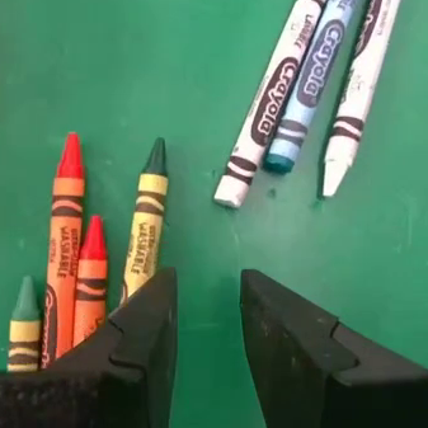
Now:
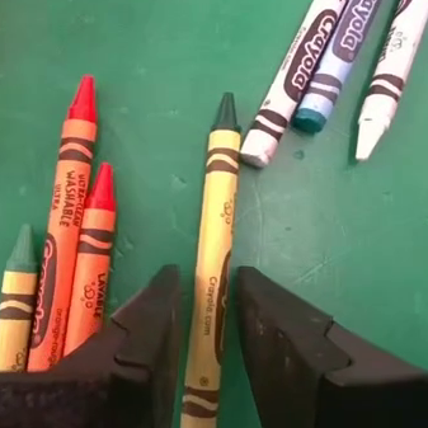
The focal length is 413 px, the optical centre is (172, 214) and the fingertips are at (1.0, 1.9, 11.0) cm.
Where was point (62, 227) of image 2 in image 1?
[60, 279]
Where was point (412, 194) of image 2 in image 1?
[376, 225]
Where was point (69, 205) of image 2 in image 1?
[64, 257]
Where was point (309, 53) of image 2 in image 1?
[272, 100]
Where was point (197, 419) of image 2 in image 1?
out of view
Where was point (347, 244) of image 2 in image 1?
[320, 275]
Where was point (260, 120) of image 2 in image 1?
[230, 166]
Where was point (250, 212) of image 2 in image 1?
[230, 251]
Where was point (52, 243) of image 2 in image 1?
[52, 293]
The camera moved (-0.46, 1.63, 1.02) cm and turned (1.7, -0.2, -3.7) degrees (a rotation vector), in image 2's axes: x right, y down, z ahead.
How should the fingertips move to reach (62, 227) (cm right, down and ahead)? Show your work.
Match in image 1: (60, 279)
Lens distortion: small
Corrected for the turn = (60, 279) rotated by (-1.7, 0.2, 3.7) degrees = (57, 284)
Parallax in y = 284 - 227 = 57 px
Pixels from centre = 284 - 214 = 70 px
Depth = (focal length × move down - pixels from centre × move ahead) / parallax = (413 × 1.63 - 70 × 1.02) / 57 = (673.19 - 71.4) / 57 = 601.79 / 57 = 10.6 cm
Right of the camera = (x - centre x) × depth / focal length = (62 - 172) × 10.6 / 413 = -2.8 cm
Down from the camera = (y - centre y) × depth / focal length = (227 - 214) × 10.6 / 413 = 0.3 cm
Offset = (right, down, depth) - fingertips = (-2.8, 0.3, 10.6) - (1.0, 1.9, 11.0) = (-3.8, -1.6, -0.4) cm
Between the fingers? maybe
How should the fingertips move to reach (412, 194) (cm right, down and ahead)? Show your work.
Match in image 1: (376, 225)
Lens distortion: small
Corrected for the turn = (376, 225) rotated by (-1.7, 0.2, 3.7) degrees = (377, 251)
Parallax in y = 251 - 194 = 57 px
Pixels from centre = 251 - 214 = 37 px
Depth = (focal length × move down - pixels from centre × move ahead) / parallax = (413 × 1.63 - 37 × 1.02) / 57 = (673.19 - 37.74) / 57 = 635.45 / 57 = 11.1 cm
Right of the camera = (x - centre x) × depth / focal length = (412 - 172) × 11.1 / 413 = 6.5 cm
Down from the camera = (y - centre y) × depth / focal length = (194 - 214) × 11.1 / 413 = -0.5 cm
Offset = (right, down, depth) - fingertips = (6.5, -0.5, 11.1) - (1.0, 1.9, 11.0) = (5.5, -2.4, 0.1) cm
Between the fingers? no
